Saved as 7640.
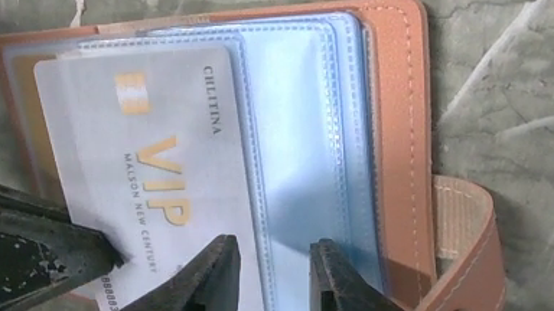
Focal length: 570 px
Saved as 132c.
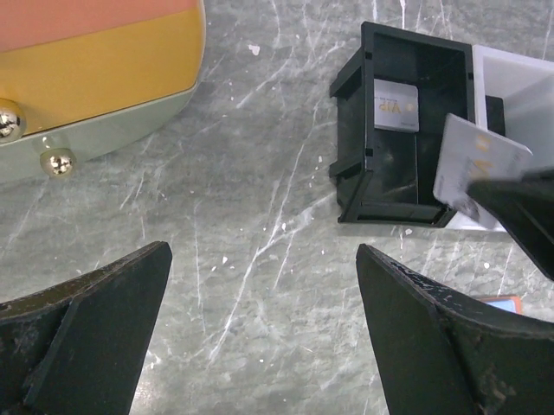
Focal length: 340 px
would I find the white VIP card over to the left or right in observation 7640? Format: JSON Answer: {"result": "left"}
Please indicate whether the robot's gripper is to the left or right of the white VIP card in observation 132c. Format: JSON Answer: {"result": "left"}
